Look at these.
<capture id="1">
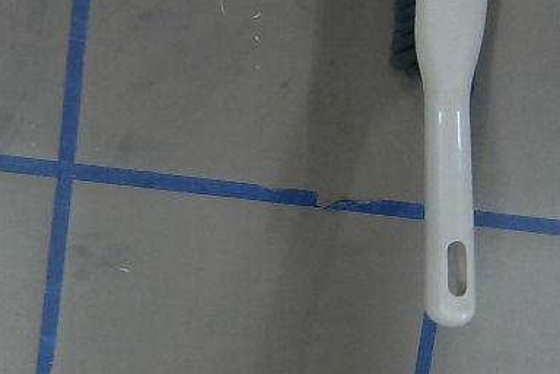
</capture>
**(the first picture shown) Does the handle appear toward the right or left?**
right

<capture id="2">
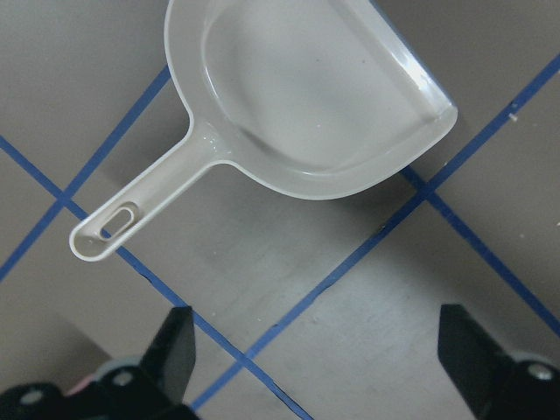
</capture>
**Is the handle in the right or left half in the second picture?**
left

